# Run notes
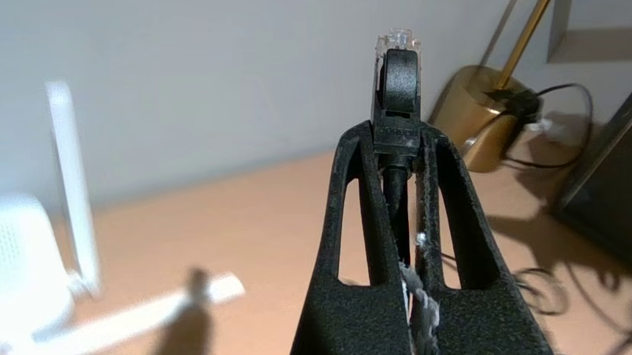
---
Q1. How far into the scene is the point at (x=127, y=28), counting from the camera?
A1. 0.373 m.

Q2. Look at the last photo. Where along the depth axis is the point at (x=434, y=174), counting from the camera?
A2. 0.108 m.

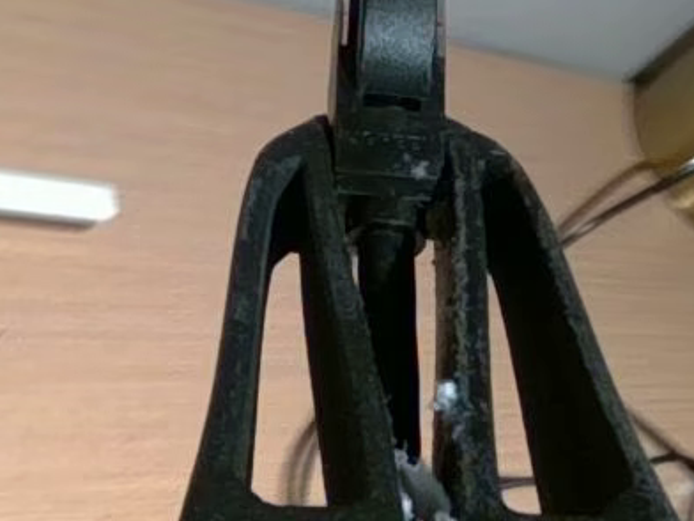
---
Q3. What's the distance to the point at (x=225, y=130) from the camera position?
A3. 0.516 m.

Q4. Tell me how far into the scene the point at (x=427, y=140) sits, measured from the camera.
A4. 0.113 m.

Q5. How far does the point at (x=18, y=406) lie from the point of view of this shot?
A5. 0.399 m.

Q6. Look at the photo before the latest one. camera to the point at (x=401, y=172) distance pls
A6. 0.113 m.

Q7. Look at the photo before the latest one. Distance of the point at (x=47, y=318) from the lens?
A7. 0.391 m.

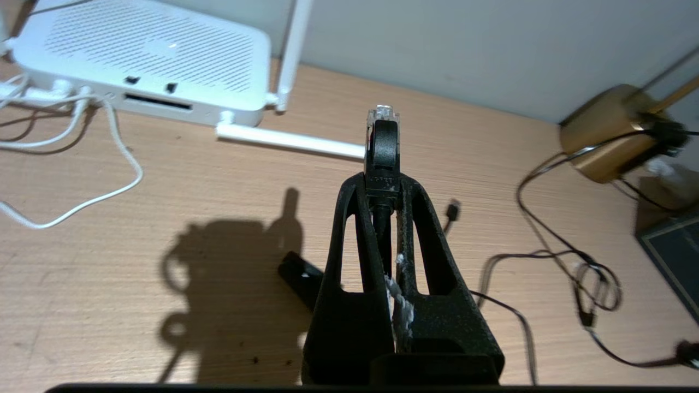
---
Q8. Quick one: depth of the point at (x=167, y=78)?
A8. 0.349 m.

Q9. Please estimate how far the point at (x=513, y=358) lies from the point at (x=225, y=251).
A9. 0.311 m.

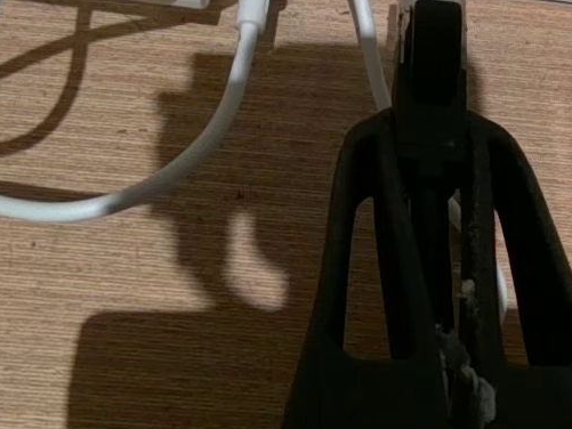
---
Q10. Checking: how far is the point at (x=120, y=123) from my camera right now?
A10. 0.151 m.

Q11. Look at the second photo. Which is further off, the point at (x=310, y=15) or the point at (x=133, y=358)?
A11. The point at (x=310, y=15).

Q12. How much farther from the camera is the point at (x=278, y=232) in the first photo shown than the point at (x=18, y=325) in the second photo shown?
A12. 0.122 m.

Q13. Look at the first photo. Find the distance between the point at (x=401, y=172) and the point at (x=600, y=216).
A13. 0.605 m.

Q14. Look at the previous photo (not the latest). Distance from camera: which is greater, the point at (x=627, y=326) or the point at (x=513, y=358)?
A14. The point at (x=627, y=326).

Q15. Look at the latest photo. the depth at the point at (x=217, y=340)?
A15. 0.137 m.

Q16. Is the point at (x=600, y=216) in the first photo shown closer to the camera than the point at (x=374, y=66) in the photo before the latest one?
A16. No.

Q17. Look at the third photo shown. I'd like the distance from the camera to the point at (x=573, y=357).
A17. 0.396 m.

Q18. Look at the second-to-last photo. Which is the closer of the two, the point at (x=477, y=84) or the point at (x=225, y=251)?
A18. The point at (x=225, y=251).

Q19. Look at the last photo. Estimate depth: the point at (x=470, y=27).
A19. 0.158 m.

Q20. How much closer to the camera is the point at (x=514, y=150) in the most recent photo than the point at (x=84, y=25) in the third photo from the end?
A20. 0.394 m.

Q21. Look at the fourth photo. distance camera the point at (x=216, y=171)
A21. 0.147 m.

